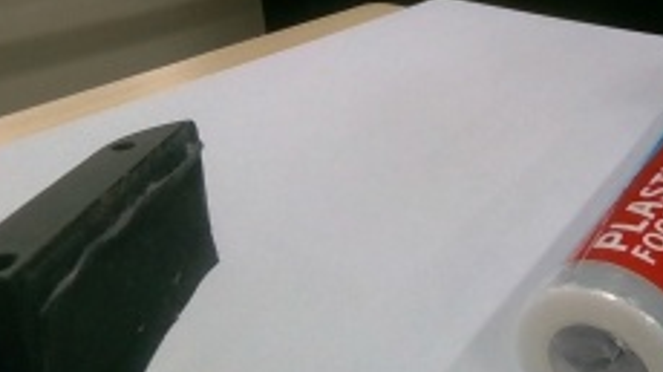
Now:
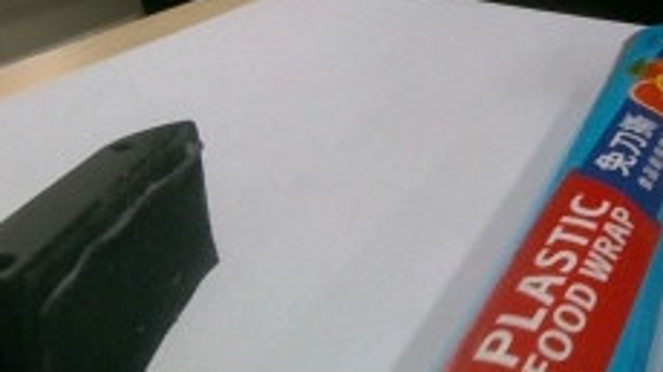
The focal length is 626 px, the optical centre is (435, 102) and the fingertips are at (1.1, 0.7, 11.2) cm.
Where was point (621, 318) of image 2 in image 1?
out of view
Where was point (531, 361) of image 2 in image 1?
[635, 249]
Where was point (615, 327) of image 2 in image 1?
out of view
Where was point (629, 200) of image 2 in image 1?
out of view
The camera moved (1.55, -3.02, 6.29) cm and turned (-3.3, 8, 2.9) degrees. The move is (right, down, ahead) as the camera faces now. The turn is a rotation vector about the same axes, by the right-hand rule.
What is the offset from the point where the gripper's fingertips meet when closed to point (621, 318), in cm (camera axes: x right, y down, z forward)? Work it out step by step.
Match in image 1: out of view, so can't triangulate
Estimated depth ≈ 17.2 cm
Right of the camera = (x − centre x) × depth ÷ focal length = (621 − 435) × 17.2 ÷ 626 = 5.1 cm
Down from the camera = (y − centre y) × depth ÷ focal length = (318 − 102) × 17.2 ÷ 626 = 5.9 cm
Offset = (right, down, depth) − fingertips = (5.1, 5.9, 17.2) − (1.1, 0.7, 11.2) = (4.0, 5.2, 6.0) cm
Between the fingers? no
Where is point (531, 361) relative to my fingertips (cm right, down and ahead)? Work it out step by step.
Match in image 1: (635, 249)
Lens distortion: small
Corrected for the turn = (635, 249) rotated by (3.3, -8, -2.9) degrees = (546, 199)
Disparity in y = 199 − 361 = -162 px
Pixels from centre = 199 − 102 = 97 px
Depth = (focal length × move down − pixels from centre × move ahead) ÷ disparity = (626 × (-3.02) − 97 × 6.29) ÷ (-162) = (-1890.52 − 610.13) ÷ (-162) = -2500.65 ÷ (-162) = 15.4 cm
Right of the camera = (x − centre x) × depth ÷ focal length = (531 − 435) × 15.4 ÷ 626 = 2.4 cm
Down from the camera = (y − centre y) × depth ÷ focal length = (361 − 102) × 15.4 ÷ 626 = 6.4 cm
Offset = (right, down, depth) − fingertips = (2.4, 6.4, 15.4) − (1.1, 0.7, 11.2) = (1.3, 5.7, 4.2) cm
Between the fingers? no
